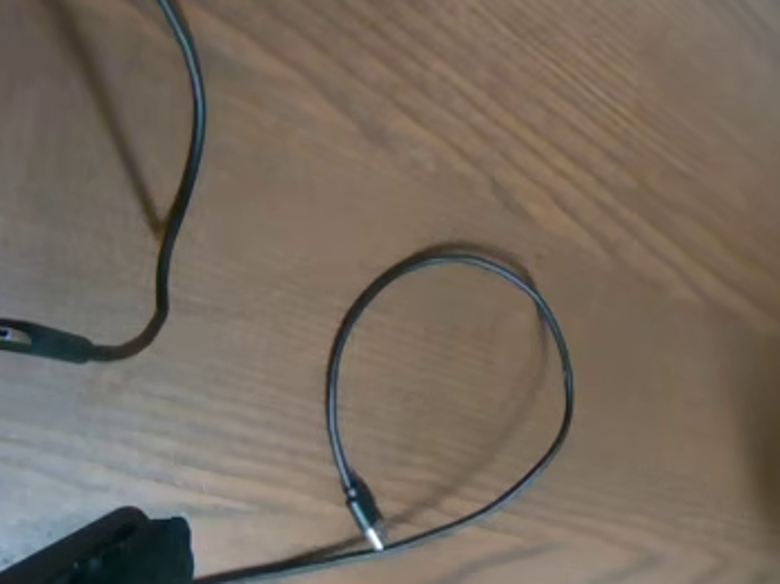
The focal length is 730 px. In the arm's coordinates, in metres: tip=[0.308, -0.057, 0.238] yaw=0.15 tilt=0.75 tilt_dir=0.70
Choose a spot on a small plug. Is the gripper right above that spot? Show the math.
Small plug: pixel (16, 337)
Going straight down, the gripper lands at: (112, 332)
Error right in the picture ≈ -0.032 m
Error up in the picture ≈ 0.001 m
Picture right, in the arm's axes = (cos(yaw), sin(yaw)) = (cos(0.15), sin(0.15)) = (0.989, 0.149)
Picture up, in the arm's axes = (-sin(yaw), cos(yaw)) = (-0.149, 0.989)
Move = error right · picture right + error up · picture up = -0.032 · (0.989, 0.149) + 0.001 · (-0.149, 0.989) = (-0.032, -0.004) m
Target = tip + move = (0.308, -0.057) + (-0.032, -0.004) = (0.276, -0.061) m
Length of the move = √((-0.032)² + (-0.004)²) = 0.032 m
Lined up (within 0.02 m)? 0.032 ≥ 0.02, so no
